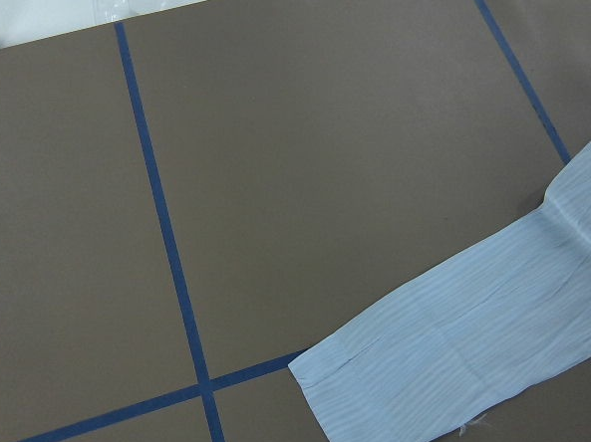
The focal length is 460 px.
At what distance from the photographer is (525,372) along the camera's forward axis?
40.4 cm

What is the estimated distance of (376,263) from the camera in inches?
17.05

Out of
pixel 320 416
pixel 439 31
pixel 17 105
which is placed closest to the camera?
pixel 320 416

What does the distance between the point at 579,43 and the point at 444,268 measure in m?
0.314

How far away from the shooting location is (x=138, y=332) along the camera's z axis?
406mm

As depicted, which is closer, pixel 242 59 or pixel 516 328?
pixel 516 328

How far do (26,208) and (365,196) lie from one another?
0.327 meters

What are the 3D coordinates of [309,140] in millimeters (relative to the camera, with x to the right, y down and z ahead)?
(14, -82, 472)

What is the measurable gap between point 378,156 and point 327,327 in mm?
177

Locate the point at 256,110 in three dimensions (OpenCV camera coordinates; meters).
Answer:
(-0.040, -0.115, 0.481)

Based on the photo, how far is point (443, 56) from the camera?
0.509 m

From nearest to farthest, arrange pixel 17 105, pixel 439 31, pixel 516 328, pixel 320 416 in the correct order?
1. pixel 320 416
2. pixel 516 328
3. pixel 17 105
4. pixel 439 31

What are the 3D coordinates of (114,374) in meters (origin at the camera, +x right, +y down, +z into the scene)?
(-0.156, 0.132, 0.394)

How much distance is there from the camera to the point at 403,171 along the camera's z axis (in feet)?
1.521

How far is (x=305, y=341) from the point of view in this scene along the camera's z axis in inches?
16.08

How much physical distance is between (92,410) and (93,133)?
26.4cm

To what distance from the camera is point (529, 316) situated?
420mm

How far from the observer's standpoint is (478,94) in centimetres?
49.5

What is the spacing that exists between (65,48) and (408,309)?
1.474 ft

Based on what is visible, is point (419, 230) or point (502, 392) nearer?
point (502, 392)

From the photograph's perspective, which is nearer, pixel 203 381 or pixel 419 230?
pixel 203 381

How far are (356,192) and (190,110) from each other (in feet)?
0.625

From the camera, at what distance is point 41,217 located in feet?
1.434
